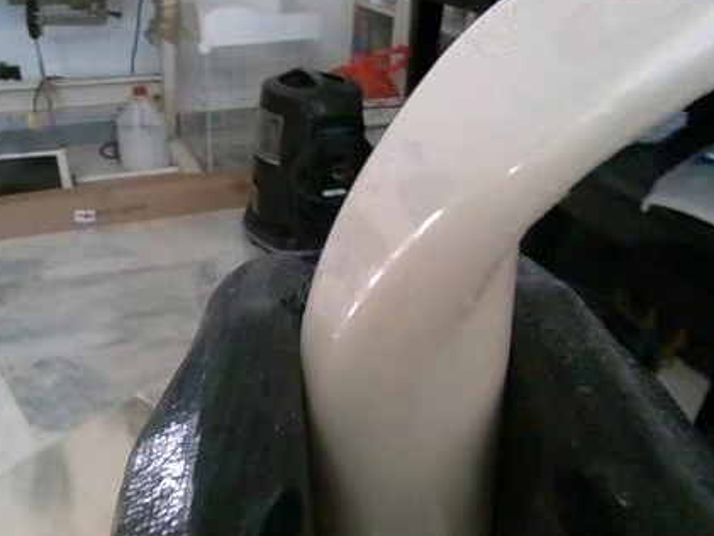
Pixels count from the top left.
Question: Distance of the spot at pixel (404, 382) relative to the spot at pixel (550, 348)? Answer in meters.
Answer: 0.014 meters

Question: distance from camera to the spot at pixel (384, 389)? Answer in meters.
Answer: 0.062 meters

Question: Given 3 meters, is the spot at pixel (0, 375) nearer the camera than that?
Answer: Yes

Question: How far into the scene is the spot at pixel (404, 382), counting from the camera? Answer in meters.
Answer: 0.061 meters

